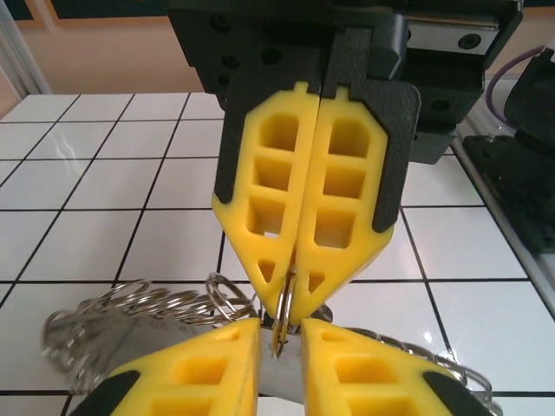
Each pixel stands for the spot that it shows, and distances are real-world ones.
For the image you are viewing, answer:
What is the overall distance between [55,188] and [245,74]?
0.434m

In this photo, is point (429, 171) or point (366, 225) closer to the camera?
point (366, 225)

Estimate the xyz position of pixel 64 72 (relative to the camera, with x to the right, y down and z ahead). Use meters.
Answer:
(-0.402, -0.262, 0.647)

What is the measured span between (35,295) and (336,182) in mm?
348

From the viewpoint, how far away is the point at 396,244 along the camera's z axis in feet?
1.176

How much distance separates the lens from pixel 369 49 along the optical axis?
0.092 meters

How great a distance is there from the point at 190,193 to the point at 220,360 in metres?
0.367

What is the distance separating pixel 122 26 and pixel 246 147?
0.635 meters

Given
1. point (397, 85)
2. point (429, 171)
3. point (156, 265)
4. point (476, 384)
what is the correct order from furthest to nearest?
point (429, 171) > point (156, 265) > point (476, 384) > point (397, 85)

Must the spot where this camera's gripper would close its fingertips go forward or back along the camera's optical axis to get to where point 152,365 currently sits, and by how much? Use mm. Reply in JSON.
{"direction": "back", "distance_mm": 26}

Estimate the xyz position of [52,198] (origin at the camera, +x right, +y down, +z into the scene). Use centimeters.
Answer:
(-27.7, -1.4, 42.2)

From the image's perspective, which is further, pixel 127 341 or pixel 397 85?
pixel 127 341

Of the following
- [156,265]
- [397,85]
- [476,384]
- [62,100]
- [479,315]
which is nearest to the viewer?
[397,85]

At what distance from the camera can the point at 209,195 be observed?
0.419 m

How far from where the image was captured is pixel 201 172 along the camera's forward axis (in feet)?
1.476

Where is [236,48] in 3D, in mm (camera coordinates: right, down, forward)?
(-13, -53, 112)

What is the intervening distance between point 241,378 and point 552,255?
0.402 m

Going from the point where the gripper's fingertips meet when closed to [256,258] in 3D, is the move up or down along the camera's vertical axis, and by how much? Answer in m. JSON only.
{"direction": "up", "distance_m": 0.021}

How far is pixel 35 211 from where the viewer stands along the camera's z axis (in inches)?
15.99

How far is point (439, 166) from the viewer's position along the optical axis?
0.448 meters

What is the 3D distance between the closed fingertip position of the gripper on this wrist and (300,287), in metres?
0.014

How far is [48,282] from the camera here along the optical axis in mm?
335

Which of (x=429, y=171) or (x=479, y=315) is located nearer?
(x=479, y=315)

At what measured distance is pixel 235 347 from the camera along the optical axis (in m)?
0.075

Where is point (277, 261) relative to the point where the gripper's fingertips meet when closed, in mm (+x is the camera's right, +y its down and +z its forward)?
(-1, -20, 1)

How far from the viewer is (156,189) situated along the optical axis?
1.409ft

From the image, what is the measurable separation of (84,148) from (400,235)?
1.467 feet
